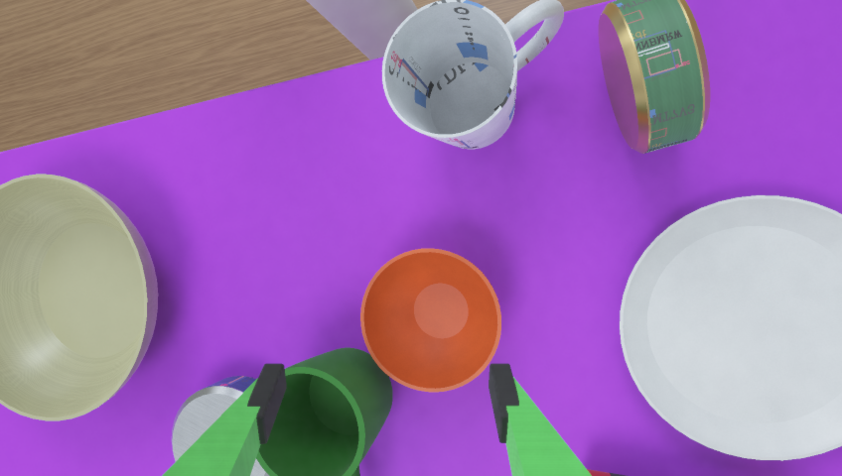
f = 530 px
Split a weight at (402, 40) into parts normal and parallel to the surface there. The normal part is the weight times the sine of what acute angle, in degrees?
about 4 deg
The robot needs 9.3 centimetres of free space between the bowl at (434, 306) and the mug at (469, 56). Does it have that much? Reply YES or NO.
NO
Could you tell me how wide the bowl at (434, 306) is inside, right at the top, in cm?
about 8.6 centimetres
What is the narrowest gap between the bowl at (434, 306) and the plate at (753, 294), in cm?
about 7.4 centimetres
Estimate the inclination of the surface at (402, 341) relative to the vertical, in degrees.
about 40 deg
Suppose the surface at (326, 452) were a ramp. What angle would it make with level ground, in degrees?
about 86 deg
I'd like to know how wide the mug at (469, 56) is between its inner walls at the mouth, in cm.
about 6.8 centimetres
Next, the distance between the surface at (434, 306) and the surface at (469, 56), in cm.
about 16.9 centimetres
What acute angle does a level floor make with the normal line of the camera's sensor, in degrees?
about 76 deg
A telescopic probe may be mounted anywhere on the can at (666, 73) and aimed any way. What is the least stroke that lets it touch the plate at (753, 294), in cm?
about 4.4 centimetres
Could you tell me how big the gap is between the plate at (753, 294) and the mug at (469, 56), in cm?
about 11.5 centimetres
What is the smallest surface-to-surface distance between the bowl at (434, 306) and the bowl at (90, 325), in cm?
about 15.5 centimetres
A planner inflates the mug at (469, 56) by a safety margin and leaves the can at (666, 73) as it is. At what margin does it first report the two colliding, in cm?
about 2.0 centimetres
